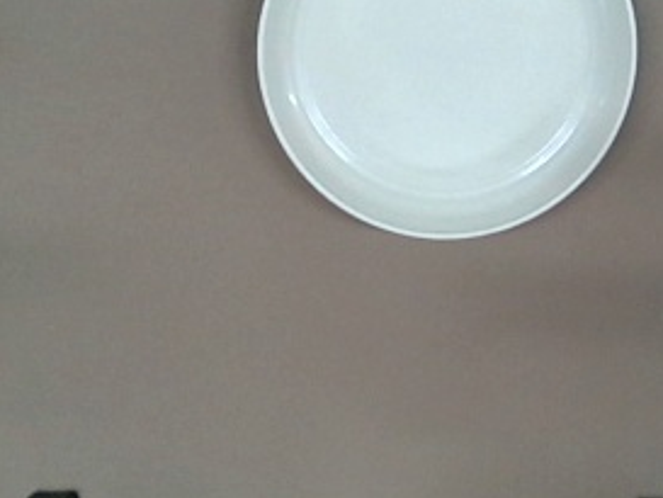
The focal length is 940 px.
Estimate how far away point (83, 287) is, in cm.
54.9
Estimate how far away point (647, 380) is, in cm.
57.2
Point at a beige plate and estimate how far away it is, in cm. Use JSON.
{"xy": [448, 49], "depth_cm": 50.8}
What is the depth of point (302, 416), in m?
0.57
